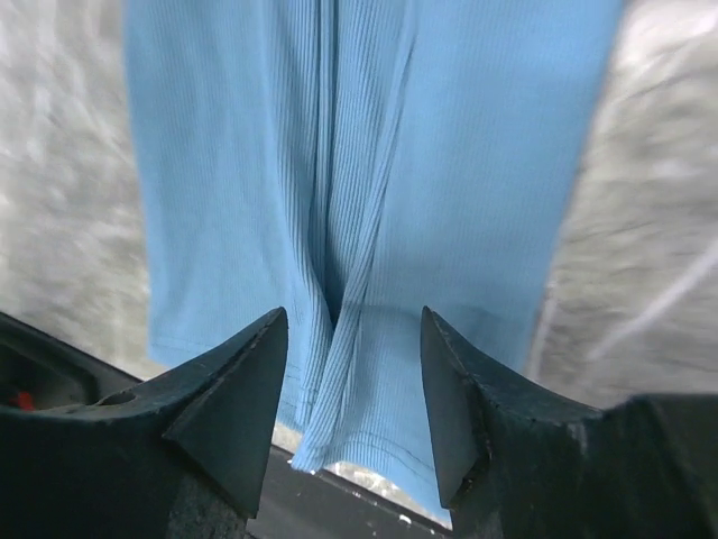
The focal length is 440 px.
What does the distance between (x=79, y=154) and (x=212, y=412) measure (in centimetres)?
21.2

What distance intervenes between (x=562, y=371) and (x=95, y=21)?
0.248 meters

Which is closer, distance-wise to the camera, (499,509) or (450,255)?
(499,509)

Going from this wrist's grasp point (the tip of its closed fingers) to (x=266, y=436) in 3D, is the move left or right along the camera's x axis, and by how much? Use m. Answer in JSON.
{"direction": "left", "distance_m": 0.022}

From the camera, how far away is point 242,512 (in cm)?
10.0

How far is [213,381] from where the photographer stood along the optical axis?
8.7 cm

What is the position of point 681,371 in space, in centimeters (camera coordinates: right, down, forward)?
(10.1, 3.3, 14.0)

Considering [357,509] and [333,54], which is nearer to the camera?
[333,54]

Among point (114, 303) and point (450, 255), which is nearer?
point (450, 255)

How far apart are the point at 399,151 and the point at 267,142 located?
2.03 inches

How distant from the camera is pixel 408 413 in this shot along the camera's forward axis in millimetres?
182

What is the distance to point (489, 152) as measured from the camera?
0.476 ft

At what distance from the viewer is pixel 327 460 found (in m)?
0.187

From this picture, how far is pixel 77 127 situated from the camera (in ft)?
0.736

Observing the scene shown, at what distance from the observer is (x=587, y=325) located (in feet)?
0.487

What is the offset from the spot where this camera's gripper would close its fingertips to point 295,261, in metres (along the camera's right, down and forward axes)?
(-0.022, -0.021, 0.020)

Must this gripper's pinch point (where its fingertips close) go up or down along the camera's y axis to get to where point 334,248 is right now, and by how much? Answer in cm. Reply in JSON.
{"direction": "up", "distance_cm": 2.6}

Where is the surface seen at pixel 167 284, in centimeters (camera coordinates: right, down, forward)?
(-10.5, 0.9, 23.0)

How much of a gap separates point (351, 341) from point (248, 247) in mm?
66

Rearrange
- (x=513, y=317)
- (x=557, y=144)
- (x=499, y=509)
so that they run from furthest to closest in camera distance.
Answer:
(x=513, y=317)
(x=557, y=144)
(x=499, y=509)

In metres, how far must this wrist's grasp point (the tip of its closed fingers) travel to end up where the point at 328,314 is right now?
0.028

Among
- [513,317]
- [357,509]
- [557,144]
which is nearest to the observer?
[557,144]

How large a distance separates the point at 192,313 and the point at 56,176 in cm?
11.2

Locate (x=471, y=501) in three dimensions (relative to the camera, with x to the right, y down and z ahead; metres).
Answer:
(0.018, 0.040, 0.076)

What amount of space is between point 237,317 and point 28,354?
0.188 metres

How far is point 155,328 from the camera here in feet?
0.796

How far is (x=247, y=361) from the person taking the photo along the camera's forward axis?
0.103 m
